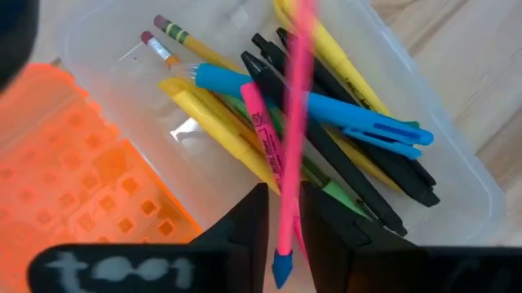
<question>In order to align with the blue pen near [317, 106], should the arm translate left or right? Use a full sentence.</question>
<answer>Compared with the jaws, the blue pen near [317, 106] is off to the right.</answer>
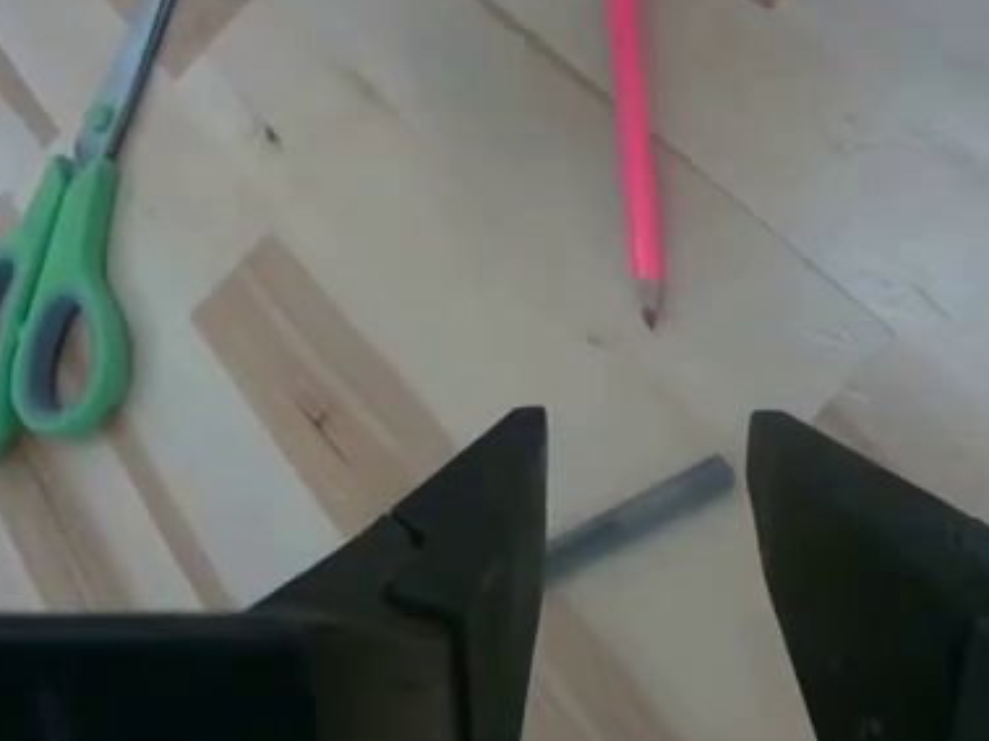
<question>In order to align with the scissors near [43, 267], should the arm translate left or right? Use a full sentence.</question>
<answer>Compared with the jaws, the scissors near [43, 267] is off to the left.</answer>
